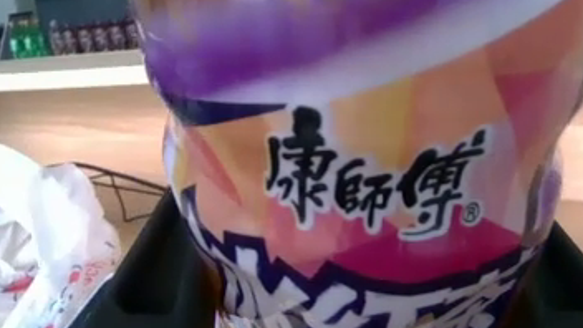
> What is the true 3D distance from the surface at [242, 196] to the surface at [376, 138]? Tell me briefly.
It's about 2.0 cm.
> Estimate the distance between the camera and the surface at [439, 133]. Tell me briefly.
Looks like 6.2 cm.
> How far does the surface at [52, 73] sit from the surface at [448, 125]? Tell me briefly.
~59.9 cm
> How much distance separates the camera from the surface at [242, 196]? Tell me briefly.
It's about 7.1 cm away.
> Where along the depth axis is the surface at [52, 73], counting from the camera? Tell me briefly.
The depth is 58.7 cm.
